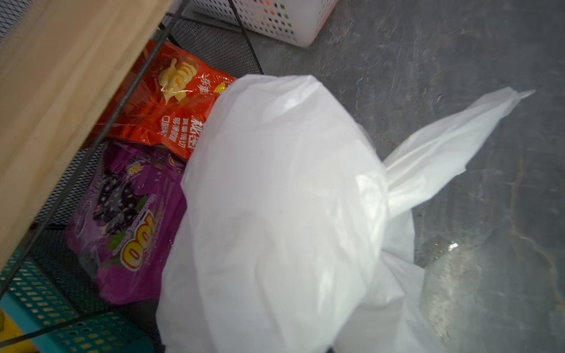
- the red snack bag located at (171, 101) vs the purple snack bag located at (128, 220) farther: The red snack bag
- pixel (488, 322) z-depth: 19cm
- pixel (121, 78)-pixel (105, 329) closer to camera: Pixel (121, 78)
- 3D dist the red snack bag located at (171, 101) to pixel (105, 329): 25cm
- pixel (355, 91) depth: 27cm
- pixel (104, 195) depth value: 22cm
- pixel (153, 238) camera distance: 20cm
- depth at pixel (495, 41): 25cm
